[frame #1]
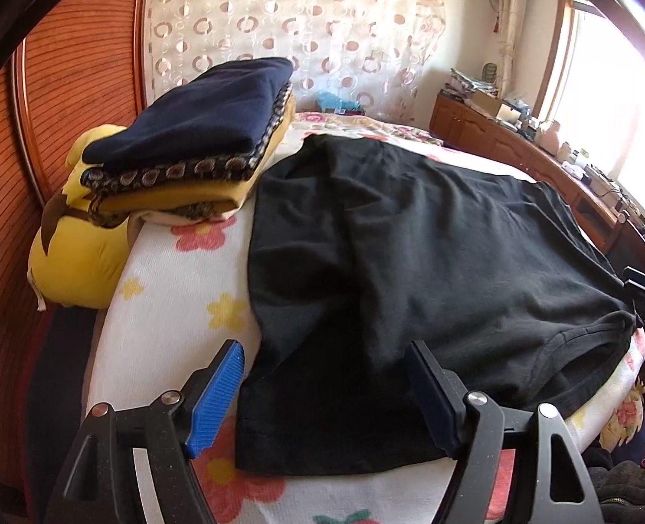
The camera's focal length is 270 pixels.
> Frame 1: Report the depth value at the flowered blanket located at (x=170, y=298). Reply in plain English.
I'd estimate 13.7 cm.
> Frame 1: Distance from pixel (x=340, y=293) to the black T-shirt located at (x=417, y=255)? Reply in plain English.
6.5 cm or so.
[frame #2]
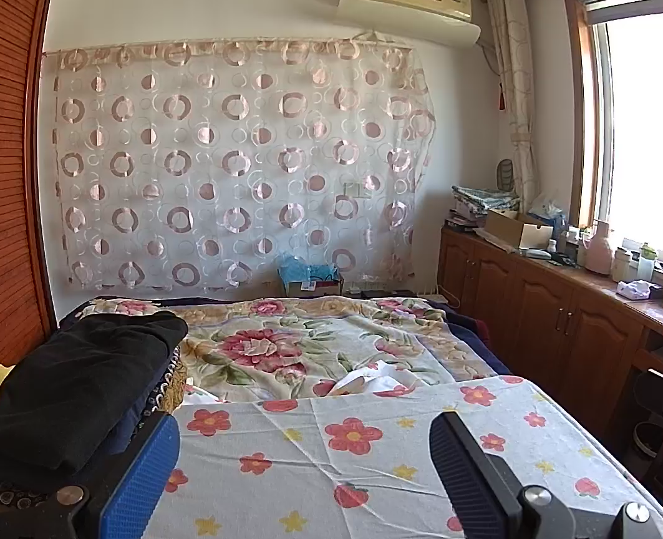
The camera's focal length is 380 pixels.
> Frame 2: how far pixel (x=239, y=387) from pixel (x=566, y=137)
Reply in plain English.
Best guess: 195.4 cm.
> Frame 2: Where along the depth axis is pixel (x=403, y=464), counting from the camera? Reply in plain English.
Close to 34.9 cm.
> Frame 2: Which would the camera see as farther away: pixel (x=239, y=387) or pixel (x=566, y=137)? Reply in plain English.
Pixel (x=566, y=137) is the farther one.
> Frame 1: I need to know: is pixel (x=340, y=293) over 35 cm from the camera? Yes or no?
No
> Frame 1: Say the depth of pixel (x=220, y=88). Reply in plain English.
I'd say 18.5 cm.
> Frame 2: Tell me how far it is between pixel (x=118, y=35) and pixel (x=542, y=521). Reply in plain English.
Somewhere around 235.8 cm.
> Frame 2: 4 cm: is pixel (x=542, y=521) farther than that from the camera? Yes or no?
Yes
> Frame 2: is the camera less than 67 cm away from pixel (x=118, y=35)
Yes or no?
No
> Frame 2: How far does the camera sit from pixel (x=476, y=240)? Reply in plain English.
The camera is 194.8 cm from pixel (x=476, y=240).
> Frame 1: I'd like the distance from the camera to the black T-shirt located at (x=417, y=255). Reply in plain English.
The depth is 17.9 cm.
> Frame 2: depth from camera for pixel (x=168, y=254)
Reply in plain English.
Its depth is about 195.3 cm.
